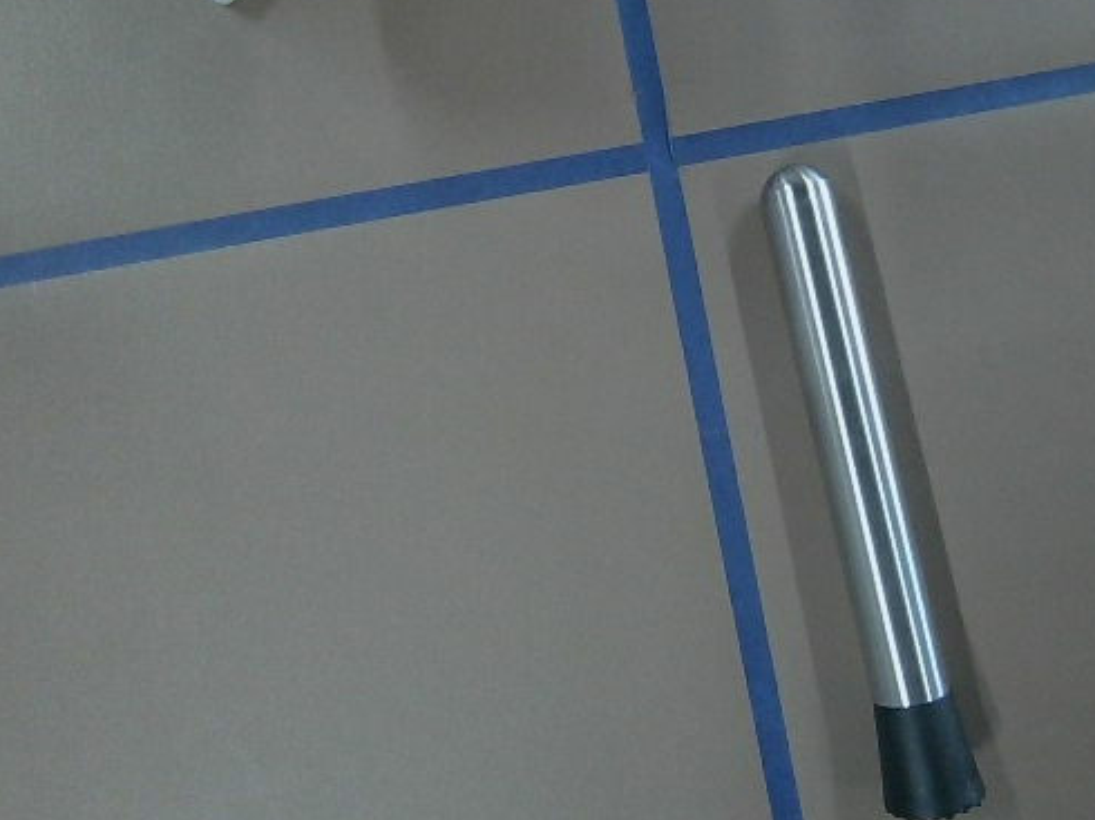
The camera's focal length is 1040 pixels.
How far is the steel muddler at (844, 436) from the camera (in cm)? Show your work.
Actual size: about 21.0 cm
Opposite edges: (778, 172), (939, 818)
Size in the image = sqrt((939 - 778)^2 + (818 - 172)^2) = 666 px
Depth = focal length * actual size / size in the image = 1040 * 21.0 / 666 = 32.8 cm
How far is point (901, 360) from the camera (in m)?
0.347
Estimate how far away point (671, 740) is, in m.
0.342
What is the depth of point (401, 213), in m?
0.338
